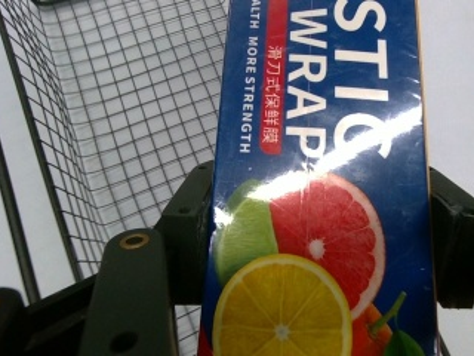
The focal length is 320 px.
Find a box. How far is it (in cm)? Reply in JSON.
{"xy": [319, 285], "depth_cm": 7.3}
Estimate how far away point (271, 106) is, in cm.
8.5
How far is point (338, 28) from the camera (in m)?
0.090
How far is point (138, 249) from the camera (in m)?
0.069
